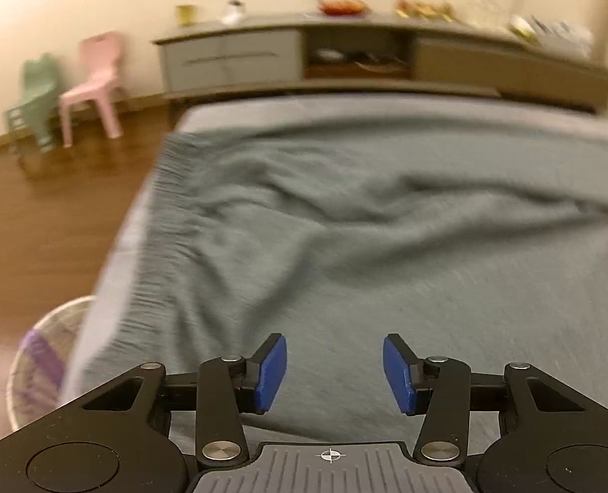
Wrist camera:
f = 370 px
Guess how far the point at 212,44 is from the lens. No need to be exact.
The point at 212,44 is at a depth of 1.5 m.

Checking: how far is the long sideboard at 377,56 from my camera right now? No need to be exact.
From where the picture was taken, the long sideboard at 377,56 is about 1.6 m away.

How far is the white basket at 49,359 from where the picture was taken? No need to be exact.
Looking through the camera, the white basket at 49,359 is about 0.5 m away.

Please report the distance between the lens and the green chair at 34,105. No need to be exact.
Relative to the camera, the green chair at 34,105 sits at a depth of 1.7 m.

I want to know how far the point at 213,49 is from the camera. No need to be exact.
The point at 213,49 has a depth from the camera of 1.5 m.

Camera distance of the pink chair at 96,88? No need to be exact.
Along the camera's viewing axis, the pink chair at 96,88 is 1.7 m out.

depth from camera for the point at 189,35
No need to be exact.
Measured from the camera, the point at 189,35 is 1.5 m away.

